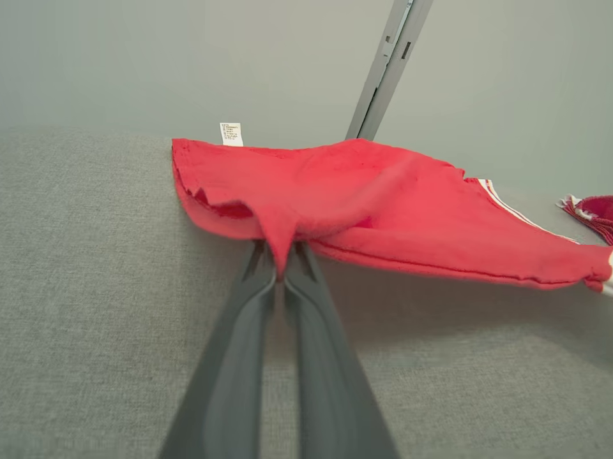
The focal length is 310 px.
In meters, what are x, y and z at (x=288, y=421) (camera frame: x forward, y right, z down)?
(0.165, -0.009, 0.100)

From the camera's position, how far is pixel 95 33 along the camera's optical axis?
21.07 inches

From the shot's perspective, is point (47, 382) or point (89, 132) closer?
point (47, 382)

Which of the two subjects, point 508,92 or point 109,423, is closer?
point 109,423

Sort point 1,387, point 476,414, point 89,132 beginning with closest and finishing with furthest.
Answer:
point 1,387
point 476,414
point 89,132

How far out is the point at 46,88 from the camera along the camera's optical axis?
56.9 centimetres

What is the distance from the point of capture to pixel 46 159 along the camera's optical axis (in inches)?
10.68

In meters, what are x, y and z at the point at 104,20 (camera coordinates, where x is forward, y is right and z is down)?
(0.527, -0.381, -0.398)

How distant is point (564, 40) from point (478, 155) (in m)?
0.314

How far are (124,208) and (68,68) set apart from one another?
1.810 feet

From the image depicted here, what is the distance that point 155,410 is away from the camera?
14.8 cm

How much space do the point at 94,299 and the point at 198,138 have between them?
60.8 centimetres

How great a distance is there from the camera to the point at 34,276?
0.177 metres

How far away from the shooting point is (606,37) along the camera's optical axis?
0.766 meters

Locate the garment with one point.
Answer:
[307, 204]

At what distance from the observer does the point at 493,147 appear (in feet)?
3.000

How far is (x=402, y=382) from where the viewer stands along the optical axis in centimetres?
20.0

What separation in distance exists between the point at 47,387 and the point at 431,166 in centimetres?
46.3
